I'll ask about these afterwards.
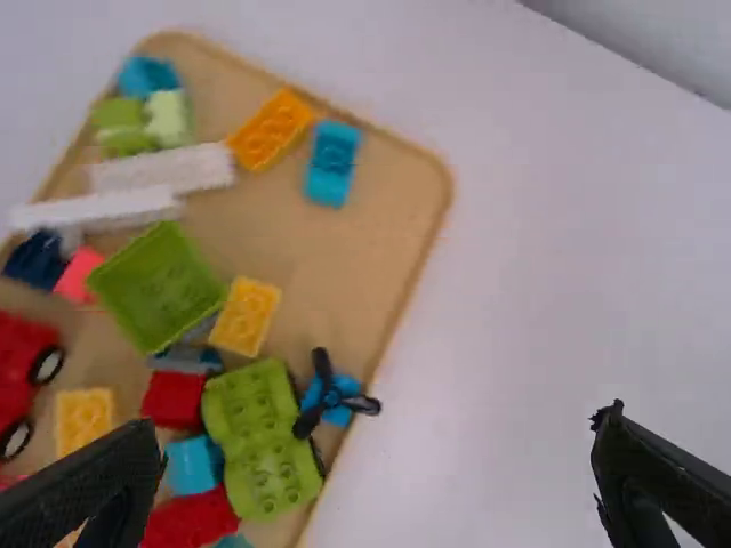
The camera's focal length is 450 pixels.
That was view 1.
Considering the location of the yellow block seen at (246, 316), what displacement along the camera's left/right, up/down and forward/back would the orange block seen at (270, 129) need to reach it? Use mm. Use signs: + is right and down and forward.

[-11, 134, -24]

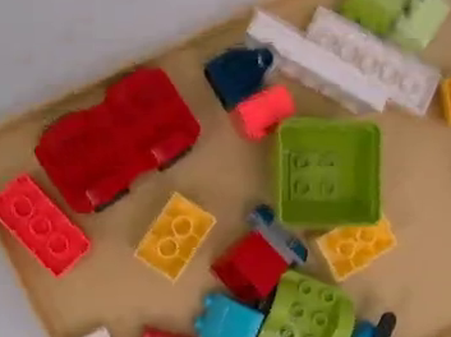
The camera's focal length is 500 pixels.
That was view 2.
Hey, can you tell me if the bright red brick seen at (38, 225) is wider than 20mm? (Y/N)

Y

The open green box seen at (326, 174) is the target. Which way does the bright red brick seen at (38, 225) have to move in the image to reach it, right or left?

right

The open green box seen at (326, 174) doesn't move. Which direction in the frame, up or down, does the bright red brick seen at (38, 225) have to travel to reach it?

up

